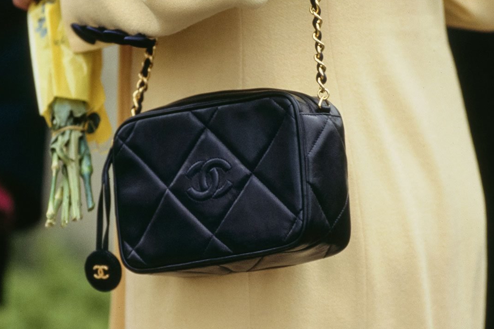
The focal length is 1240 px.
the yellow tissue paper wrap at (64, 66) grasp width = 7.2 centimeters
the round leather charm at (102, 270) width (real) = 3.8 centimeters
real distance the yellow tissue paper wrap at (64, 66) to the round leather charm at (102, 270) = 23.2 centimeters
